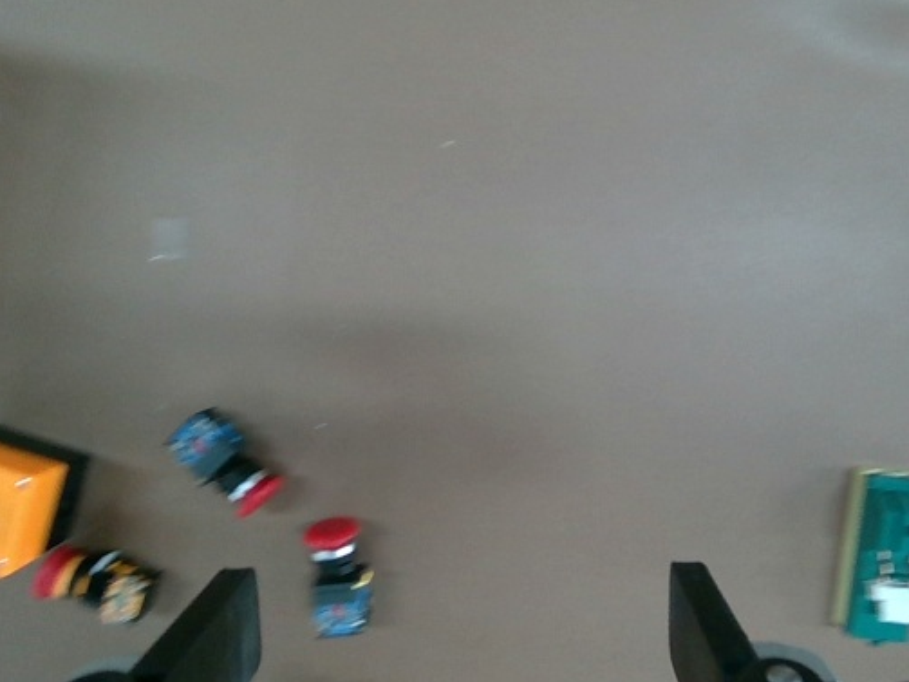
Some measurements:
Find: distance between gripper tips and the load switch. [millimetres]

Approximately 424 mm.

